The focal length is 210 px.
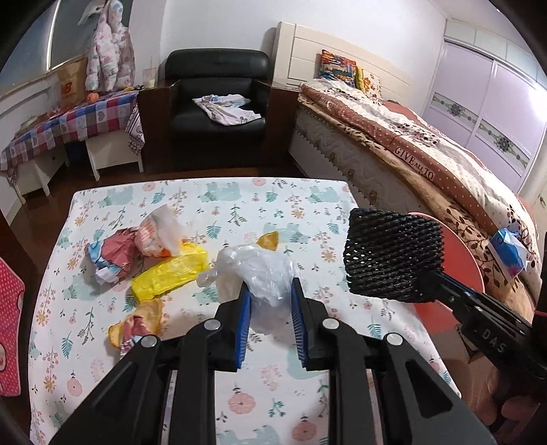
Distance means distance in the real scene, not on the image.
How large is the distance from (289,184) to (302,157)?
91.8 cm

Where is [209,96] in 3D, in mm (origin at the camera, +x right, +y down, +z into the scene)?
(-396, -851, 1077)

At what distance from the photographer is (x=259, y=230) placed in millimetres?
284

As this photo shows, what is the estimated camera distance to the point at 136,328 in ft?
0.467

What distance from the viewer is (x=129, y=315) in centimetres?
14.4

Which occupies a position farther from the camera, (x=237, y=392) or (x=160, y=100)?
(x=160, y=100)

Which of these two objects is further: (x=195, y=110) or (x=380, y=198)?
(x=195, y=110)

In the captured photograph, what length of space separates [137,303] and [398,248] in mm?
260

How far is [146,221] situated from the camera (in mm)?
183

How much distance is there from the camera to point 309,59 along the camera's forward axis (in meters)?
1.302

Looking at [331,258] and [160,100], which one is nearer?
[331,258]

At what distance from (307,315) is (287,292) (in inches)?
1.25

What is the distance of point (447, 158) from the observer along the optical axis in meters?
0.508

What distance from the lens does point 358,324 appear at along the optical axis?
0.678 feet

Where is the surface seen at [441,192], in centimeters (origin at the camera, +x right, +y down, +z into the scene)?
(53.1, -12.5, 49.6)

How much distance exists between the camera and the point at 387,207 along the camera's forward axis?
669 millimetres

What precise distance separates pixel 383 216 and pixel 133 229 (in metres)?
0.268

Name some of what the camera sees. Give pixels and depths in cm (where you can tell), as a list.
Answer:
- black armchair (219,92)
- yellow wrapper (168,274): 19.6 cm
- checked side table (68,123)
- bed (427,151): 55.1 cm
- red dotted cloth (10,325)
- floral tablecloth (308,202): 34.5 cm
